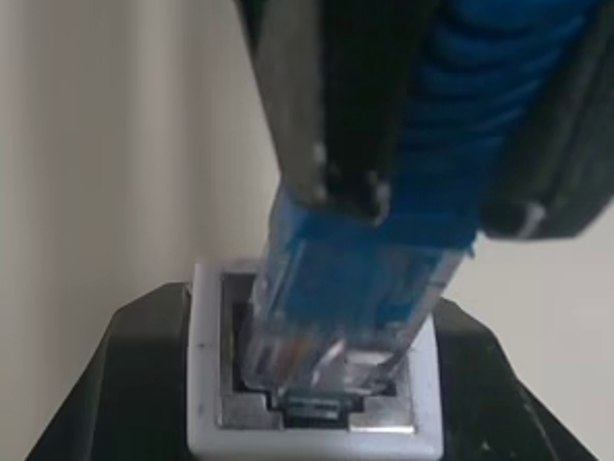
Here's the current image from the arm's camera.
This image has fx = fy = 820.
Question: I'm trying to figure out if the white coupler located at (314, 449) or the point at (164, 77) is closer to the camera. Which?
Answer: The white coupler located at (314, 449).

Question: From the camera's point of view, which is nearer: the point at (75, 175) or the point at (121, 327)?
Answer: The point at (121, 327).

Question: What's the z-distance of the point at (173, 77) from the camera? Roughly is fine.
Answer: 12 centimeters.

